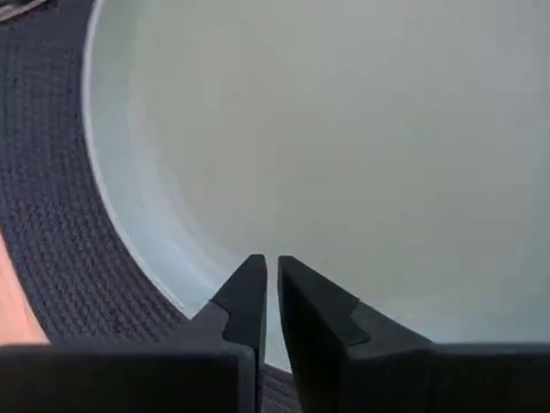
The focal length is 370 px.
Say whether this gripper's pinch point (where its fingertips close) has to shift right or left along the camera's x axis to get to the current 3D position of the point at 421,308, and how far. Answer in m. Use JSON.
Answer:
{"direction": "right", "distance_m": 0.057}

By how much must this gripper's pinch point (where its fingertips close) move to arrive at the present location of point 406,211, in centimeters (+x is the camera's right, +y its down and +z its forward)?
(5.1, -1.8, 4.3)

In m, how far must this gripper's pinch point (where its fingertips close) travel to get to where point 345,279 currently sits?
0.054

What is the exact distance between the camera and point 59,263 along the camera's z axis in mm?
179

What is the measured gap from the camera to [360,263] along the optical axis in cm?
15.5

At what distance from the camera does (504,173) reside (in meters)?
0.146

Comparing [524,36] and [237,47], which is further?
[237,47]

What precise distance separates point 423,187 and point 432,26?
0.199 ft

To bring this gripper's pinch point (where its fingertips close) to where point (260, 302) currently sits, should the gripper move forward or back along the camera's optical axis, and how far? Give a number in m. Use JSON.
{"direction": "back", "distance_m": 0.035}

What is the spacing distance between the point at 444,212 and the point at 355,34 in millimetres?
79

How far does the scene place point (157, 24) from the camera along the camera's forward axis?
16.0 cm

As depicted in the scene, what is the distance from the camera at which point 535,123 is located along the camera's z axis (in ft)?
0.462

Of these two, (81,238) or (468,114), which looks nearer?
(468,114)

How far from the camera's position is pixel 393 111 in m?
0.152

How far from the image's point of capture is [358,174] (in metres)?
0.155

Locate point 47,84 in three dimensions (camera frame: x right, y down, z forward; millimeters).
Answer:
(-113, -61, 175)

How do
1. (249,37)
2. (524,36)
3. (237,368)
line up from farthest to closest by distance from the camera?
(249,37) > (524,36) > (237,368)

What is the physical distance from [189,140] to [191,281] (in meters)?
0.063

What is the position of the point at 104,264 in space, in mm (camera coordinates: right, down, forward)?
(-84, 29, 176)

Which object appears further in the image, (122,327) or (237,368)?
(122,327)

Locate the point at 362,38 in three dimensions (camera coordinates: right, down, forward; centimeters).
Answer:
(3.5, -6.7, 15.2)

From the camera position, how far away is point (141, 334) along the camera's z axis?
0.566 feet

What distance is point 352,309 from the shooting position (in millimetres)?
73

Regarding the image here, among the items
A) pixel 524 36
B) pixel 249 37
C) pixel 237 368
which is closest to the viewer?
pixel 237 368

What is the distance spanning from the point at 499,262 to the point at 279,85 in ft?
0.361

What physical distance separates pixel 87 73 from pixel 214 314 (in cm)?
14.7

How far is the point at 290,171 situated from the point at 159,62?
3.01 inches
